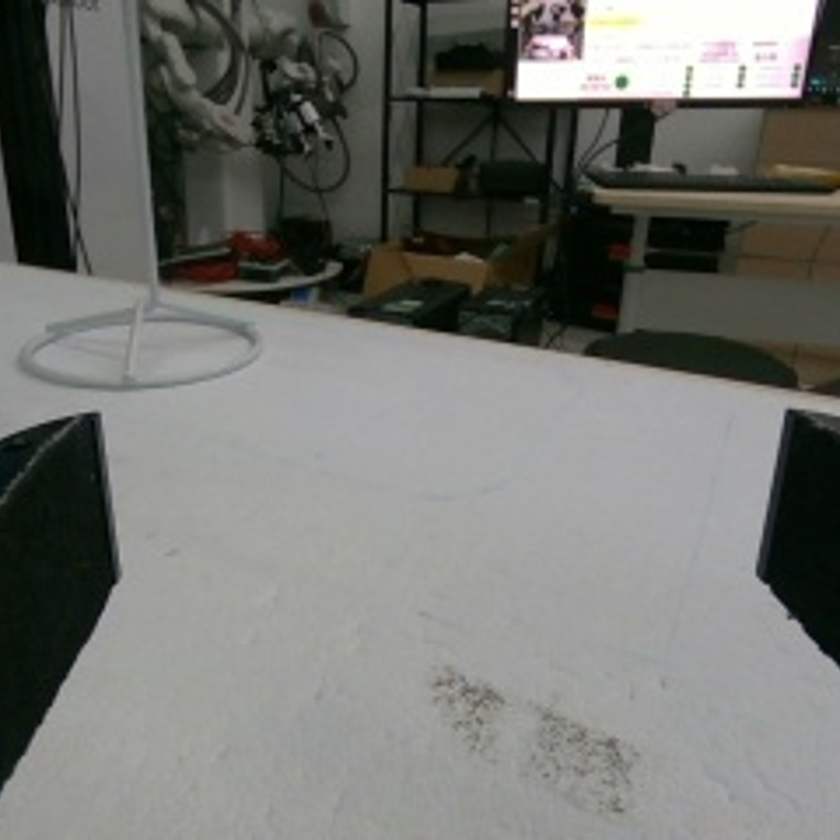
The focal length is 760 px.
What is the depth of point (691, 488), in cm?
29.7
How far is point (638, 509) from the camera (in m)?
0.28
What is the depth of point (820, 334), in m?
1.75
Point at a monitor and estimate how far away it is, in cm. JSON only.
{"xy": [596, 50], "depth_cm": 159.7}
